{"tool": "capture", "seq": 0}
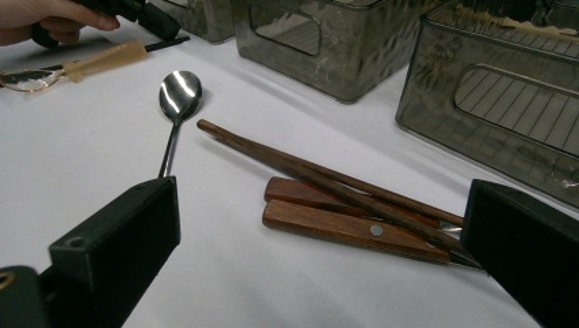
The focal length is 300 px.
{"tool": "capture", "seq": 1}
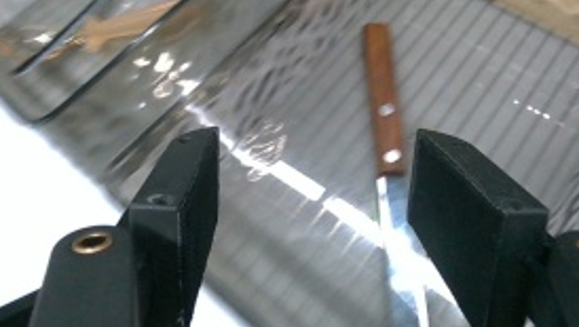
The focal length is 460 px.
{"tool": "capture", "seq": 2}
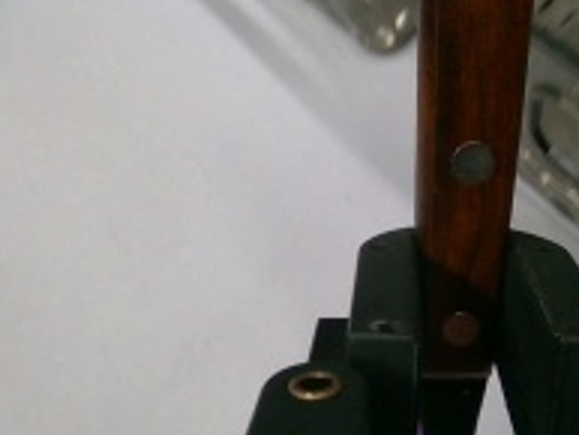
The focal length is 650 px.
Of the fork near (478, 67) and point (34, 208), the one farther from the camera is point (34, 208).
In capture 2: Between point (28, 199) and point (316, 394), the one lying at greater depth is point (28, 199).
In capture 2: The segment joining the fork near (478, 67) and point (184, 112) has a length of 185 mm.
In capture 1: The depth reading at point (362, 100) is 263 mm.
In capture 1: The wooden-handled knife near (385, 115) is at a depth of 251 mm.
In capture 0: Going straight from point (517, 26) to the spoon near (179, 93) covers 382 mm.
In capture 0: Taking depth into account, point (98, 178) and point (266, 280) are 139 mm apart.
